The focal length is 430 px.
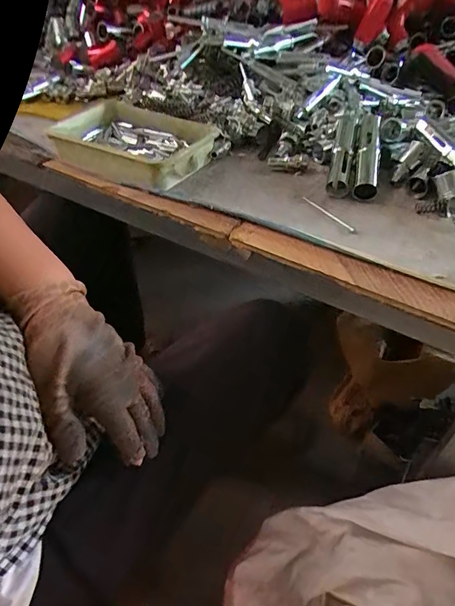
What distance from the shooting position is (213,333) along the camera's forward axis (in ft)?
3.956

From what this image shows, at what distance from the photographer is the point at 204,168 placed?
23.08 inches

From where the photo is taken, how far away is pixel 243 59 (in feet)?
2.416

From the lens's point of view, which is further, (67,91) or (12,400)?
(67,91)

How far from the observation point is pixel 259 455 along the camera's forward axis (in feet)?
3.314

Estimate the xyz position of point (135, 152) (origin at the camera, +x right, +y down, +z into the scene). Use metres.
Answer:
(-0.131, -0.216, 0.618)

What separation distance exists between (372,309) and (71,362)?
284mm

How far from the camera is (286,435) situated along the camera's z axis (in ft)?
3.407

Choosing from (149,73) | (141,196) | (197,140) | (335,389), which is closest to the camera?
(141,196)

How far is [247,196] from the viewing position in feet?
1.745

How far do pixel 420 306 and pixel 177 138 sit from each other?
1.379 ft

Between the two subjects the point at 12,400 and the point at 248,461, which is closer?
the point at 12,400

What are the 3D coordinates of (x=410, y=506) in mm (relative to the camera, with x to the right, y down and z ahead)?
(210, 234, 496)

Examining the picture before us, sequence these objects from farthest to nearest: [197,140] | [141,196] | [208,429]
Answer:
[208,429], [197,140], [141,196]

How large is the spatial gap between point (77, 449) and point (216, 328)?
86.0cm

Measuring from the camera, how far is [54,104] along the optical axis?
2.567 feet

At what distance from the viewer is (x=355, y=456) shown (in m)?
0.905

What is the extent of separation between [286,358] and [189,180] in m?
0.669

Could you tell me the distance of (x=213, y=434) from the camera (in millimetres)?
1090

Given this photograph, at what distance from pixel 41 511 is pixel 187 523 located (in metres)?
0.427

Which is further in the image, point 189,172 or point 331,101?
point 331,101

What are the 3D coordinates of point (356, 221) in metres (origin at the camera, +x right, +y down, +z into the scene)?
(0.147, -0.094, 0.494)

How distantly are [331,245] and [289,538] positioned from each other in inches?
13.20
